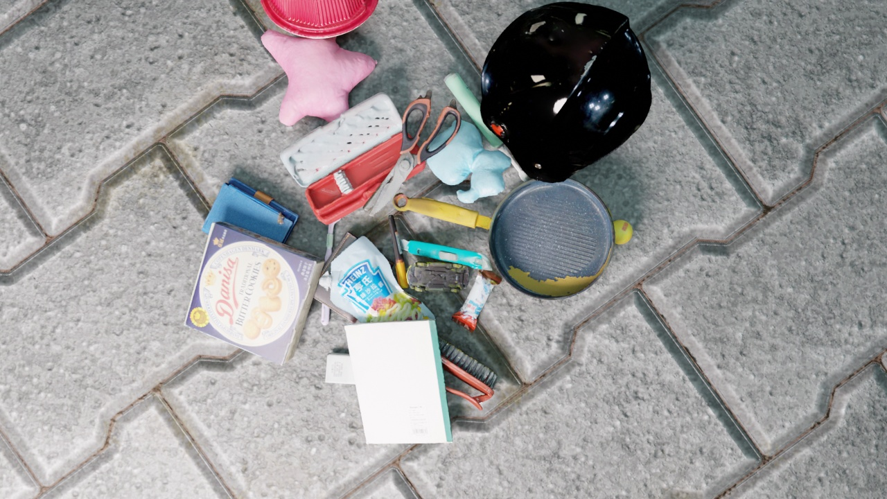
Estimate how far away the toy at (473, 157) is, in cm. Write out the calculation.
Edges: (438, 133), (499, 194)
Real span across the line of sight ~ 13.7 cm
Span in pixels = sqrt((499 - 438)**2 + (194 - 133)**2) = 86 px
Focal length ~ 640 px
Distance = focal length * real span / span in pixels = 640 * 13.7 / 86 = 102.0 cm
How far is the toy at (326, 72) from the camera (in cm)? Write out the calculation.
Edges: (276, 61), (376, 61)
Real span across the line of sight ~ 16.2 cm
Span in pixels = 376 - 276 = 100 px
Distance = focal length * real span / span in pixels = 640 * 16.2 / 100 = 103.7 cm
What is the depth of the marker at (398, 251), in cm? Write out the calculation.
Edges: (393, 215), (403, 289)
Real span across the line of sight ~ 12.2 cm
Span in pixels = sqrt((403 - 393)**2 + (289 - 215)**2) = 75 px
Distance = focal length * real span / span in pixels = 640 * 12.2 / 75 = 104.1 cm
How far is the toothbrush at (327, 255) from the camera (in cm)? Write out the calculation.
Edges: (331, 223), (325, 325)
Real span across the line of sight ~ 17.0 cm
Span in pixels = sqrt((331 - 325)**2 + (325 - 223)**2) = 102 px
Distance = focal length * real span / span in pixels = 640 * 17.0 / 102 = 106.7 cm
